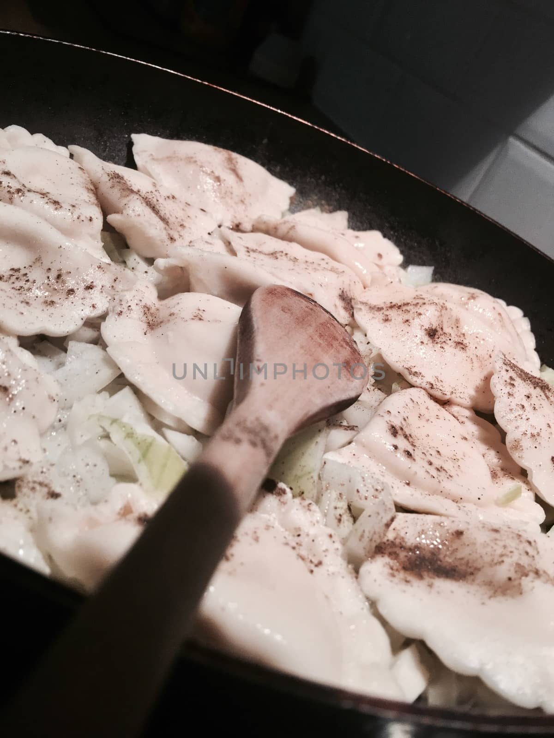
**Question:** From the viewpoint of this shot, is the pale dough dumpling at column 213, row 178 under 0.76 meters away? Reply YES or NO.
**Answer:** YES.

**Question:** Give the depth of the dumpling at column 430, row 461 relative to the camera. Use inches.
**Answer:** Approximately 10.9 inches.

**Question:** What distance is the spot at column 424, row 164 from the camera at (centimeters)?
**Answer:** Approximately 49.3 centimeters.

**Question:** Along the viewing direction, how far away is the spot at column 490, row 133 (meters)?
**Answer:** Approximately 0.444 meters.

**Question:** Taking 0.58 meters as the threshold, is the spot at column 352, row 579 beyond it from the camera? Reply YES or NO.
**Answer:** NO.

